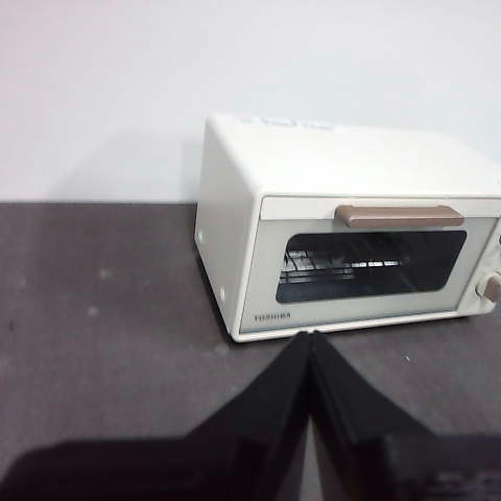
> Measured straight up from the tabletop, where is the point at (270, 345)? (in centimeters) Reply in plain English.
Its height is 0.0 cm.
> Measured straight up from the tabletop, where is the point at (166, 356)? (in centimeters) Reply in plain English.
Its height is 0.0 cm.
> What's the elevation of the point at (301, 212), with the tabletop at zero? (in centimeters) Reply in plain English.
It's 18.1 cm up.
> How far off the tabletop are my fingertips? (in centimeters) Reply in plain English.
The drop is 28.5 cm.
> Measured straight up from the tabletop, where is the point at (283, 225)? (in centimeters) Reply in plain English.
It's 16.6 cm up.
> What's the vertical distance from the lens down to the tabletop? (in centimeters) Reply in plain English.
The camera is at 37.2 cm.
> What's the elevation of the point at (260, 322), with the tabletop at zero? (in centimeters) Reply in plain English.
Its height is 4.6 cm.
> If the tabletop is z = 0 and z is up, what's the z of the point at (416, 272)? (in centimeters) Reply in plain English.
Its height is 9.7 cm.
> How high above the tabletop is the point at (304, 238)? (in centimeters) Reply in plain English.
Its height is 15.0 cm.
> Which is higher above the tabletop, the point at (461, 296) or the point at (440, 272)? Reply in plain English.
The point at (440, 272) is higher.
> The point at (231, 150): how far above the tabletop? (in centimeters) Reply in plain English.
Its height is 20.1 cm.
